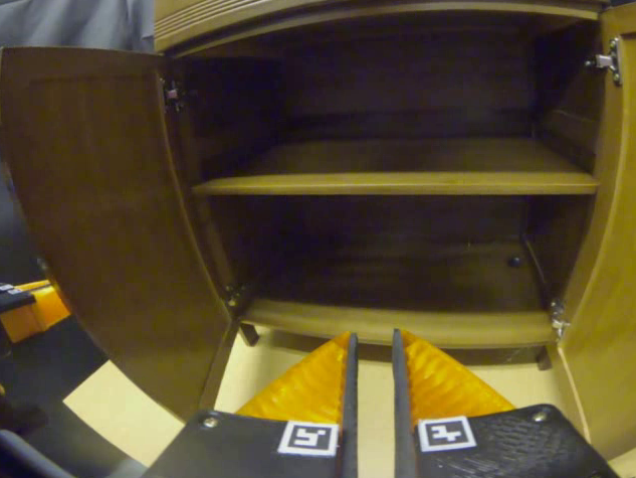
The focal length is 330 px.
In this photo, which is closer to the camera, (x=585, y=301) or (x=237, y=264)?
(x=585, y=301)

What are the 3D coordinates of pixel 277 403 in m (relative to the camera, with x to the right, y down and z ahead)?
(-0.015, 0.061, 0.094)

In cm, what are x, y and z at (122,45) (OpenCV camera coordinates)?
(-57.6, -55.9, 61.5)

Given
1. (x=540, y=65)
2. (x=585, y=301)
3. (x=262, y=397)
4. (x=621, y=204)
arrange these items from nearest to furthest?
(x=262, y=397) < (x=621, y=204) < (x=585, y=301) < (x=540, y=65)

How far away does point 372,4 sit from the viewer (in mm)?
246

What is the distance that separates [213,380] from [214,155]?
39.0cm

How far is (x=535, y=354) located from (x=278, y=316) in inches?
19.23

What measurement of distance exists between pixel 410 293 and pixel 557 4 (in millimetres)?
557

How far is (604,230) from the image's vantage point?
0.827 feet

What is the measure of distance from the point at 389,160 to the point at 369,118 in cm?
27.6

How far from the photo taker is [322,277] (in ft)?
2.186

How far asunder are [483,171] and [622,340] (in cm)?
27.6

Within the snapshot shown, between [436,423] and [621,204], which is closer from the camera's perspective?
[436,423]

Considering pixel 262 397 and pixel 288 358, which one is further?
pixel 288 358

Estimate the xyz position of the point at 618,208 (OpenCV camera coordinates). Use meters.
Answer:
(0.304, -0.024, 0.223)

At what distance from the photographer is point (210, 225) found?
49.6 centimetres

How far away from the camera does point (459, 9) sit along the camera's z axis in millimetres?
219

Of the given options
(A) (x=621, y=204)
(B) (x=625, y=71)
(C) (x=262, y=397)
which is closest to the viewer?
(C) (x=262, y=397)

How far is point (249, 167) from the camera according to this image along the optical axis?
19.82 inches

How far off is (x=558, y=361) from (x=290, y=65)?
2.704 ft

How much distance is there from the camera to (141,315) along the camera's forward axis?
0.316m

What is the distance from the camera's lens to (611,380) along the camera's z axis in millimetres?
202

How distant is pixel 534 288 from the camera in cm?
50.9
